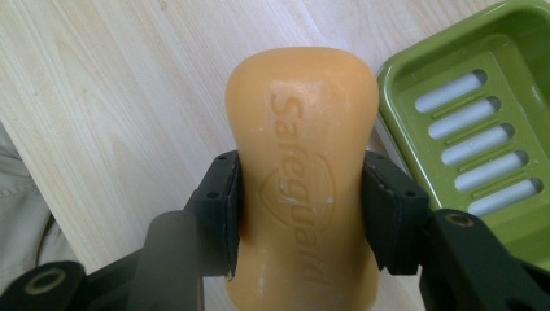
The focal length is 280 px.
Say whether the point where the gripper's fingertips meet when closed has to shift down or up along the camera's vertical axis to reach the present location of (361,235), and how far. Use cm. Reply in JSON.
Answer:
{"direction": "down", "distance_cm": 1.8}

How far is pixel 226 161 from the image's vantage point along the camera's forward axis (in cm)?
9.1

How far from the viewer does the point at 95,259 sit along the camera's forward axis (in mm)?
203

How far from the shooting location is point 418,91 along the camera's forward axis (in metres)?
0.166

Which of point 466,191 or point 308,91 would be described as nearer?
point 308,91

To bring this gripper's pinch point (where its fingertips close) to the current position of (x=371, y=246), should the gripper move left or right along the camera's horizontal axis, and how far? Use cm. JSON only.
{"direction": "right", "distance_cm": 2.0}

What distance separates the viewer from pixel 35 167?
0.677ft

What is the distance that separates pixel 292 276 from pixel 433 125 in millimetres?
132

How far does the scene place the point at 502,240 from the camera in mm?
164

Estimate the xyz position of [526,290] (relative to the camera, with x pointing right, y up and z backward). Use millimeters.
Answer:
(43, -23, -48)

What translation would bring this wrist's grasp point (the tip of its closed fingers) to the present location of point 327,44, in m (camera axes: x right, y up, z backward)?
(0.025, 0.077, -0.068)

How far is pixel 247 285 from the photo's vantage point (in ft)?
0.294

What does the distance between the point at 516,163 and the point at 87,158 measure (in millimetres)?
277

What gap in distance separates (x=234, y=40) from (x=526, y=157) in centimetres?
18.9

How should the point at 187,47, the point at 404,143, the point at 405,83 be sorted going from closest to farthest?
the point at 404,143, the point at 405,83, the point at 187,47

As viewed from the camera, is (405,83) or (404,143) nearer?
(404,143)

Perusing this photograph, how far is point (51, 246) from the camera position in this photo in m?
0.310

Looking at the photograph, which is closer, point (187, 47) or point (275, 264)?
point (275, 264)

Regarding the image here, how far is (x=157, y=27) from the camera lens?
0.192 m

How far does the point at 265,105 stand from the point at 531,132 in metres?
0.167

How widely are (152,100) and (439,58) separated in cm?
18.1

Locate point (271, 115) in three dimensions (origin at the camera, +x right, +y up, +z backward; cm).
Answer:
(-0.1, 1.1, -7.8)

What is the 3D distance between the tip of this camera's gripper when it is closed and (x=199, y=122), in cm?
10.3

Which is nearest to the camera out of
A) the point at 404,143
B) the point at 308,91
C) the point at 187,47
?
the point at 308,91

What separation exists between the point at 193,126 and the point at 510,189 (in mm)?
198

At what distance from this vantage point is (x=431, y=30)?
0.566 feet

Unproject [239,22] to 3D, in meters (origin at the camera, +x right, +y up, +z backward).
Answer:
(-0.023, 0.088, -0.186)
